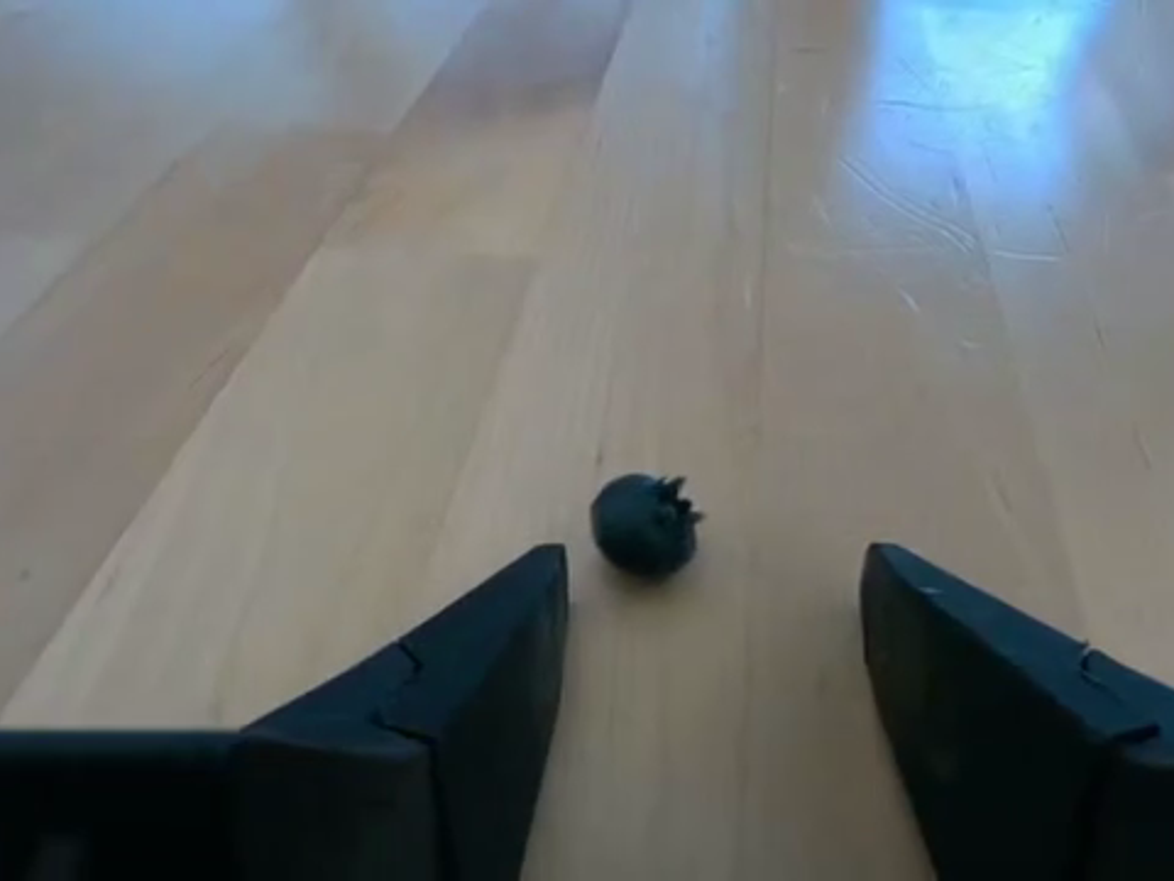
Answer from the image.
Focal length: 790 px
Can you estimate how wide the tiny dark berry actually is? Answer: 1.5 cm
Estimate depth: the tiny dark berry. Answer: 10.8 cm
